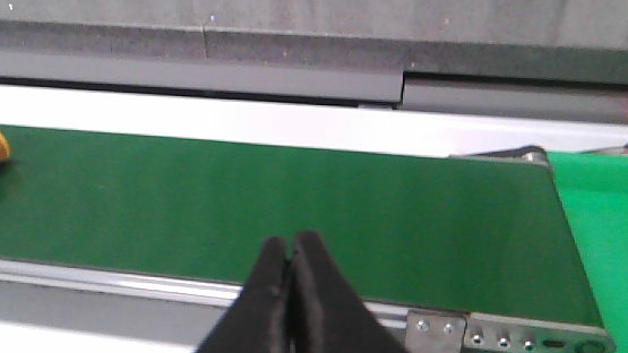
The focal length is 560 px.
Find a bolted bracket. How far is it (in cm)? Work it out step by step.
Position in the image: (433, 333)
Edges: (405, 338), (459, 349)
Size in the image = √((459 − 405)² + (349 − 338)²) = 55 px
Actual size ≈ 3.3 cm
Distance = focal length × actual size ÷ size in the image = 560 × 3.3 ÷ 55 = 33.6 cm
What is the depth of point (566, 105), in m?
0.604
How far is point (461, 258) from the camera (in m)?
0.364
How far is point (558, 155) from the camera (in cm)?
51.0
